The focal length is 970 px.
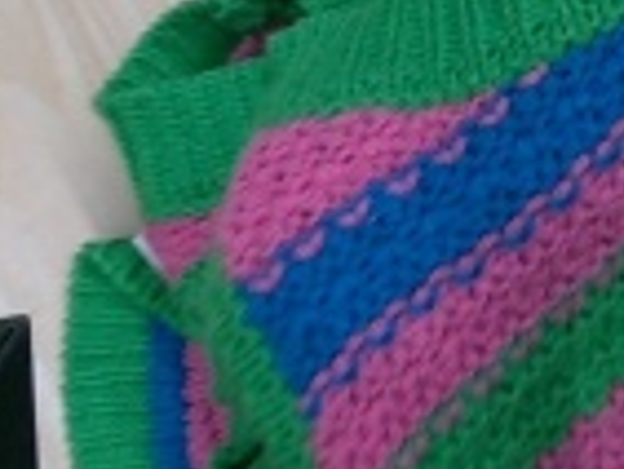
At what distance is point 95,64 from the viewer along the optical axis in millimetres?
209

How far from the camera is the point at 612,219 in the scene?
121 millimetres

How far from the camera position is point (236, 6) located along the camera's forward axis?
171 millimetres

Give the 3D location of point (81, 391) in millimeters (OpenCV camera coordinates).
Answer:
(-45, 30, 182)

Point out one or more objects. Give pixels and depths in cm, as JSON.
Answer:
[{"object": "garment", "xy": [484, 351], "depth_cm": 12.0}]

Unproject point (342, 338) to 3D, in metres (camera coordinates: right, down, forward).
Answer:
(0.004, 0.013, 0.120)

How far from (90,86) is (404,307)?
113 mm

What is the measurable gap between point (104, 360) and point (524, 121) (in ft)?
0.322

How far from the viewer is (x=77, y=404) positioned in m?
0.182

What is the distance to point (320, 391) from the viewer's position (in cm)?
12.0

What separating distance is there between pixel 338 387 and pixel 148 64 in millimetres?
82

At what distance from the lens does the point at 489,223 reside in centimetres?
12.1

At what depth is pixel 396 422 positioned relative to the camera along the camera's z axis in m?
0.118

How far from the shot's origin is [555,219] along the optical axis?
12.1 centimetres
